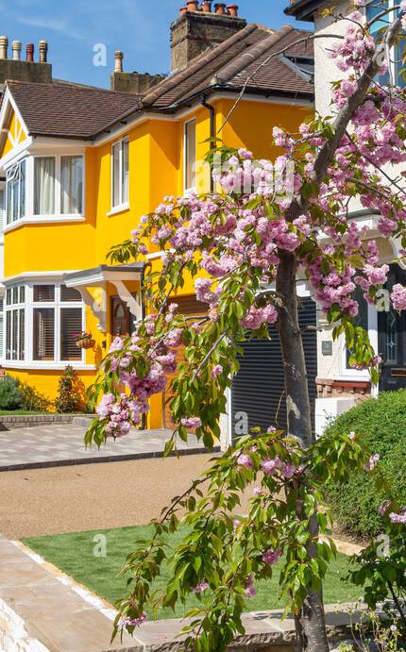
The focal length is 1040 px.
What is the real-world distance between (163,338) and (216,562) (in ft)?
3.40

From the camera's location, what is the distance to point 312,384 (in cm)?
1695

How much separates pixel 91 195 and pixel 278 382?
10.5 m

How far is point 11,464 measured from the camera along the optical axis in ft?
53.6

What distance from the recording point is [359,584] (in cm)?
502

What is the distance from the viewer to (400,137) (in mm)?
4902

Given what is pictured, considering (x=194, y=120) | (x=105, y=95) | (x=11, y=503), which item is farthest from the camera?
(x=105, y=95)

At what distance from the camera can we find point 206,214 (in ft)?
16.1

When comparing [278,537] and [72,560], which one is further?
[72,560]

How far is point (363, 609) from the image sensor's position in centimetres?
606

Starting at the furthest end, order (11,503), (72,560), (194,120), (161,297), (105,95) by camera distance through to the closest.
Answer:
(105,95) > (194,120) > (11,503) > (72,560) > (161,297)

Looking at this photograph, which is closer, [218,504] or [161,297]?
[218,504]

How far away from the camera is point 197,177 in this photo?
1859 centimetres

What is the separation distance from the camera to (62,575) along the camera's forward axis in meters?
8.32

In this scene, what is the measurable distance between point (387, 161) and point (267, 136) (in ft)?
50.5

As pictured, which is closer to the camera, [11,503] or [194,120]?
[11,503]

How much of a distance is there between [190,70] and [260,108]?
4.39m

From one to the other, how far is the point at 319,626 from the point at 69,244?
22477 mm

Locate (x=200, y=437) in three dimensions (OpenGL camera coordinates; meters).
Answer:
(-0.01, -0.47, -4.48)

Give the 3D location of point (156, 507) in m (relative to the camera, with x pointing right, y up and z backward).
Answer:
(-0.53, -2.05, -12.13)

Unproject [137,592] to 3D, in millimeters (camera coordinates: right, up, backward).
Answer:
(-289, -1176, -4776)

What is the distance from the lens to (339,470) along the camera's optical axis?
14.5 feet

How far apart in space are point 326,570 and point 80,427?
59.4 ft
